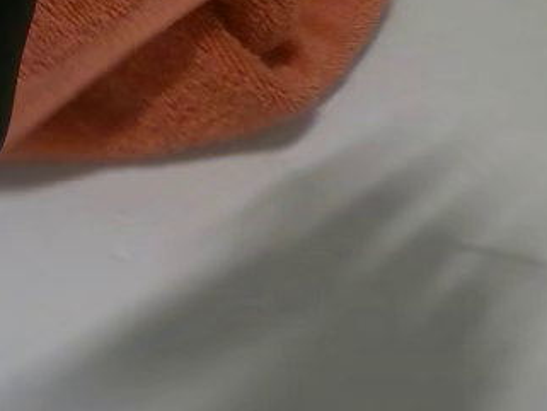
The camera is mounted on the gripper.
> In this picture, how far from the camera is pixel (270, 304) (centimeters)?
21
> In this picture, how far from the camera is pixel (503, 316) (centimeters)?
23
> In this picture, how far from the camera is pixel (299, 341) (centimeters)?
20
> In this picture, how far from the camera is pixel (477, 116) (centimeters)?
32
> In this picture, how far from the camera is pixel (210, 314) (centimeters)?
20
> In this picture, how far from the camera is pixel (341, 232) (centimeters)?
24
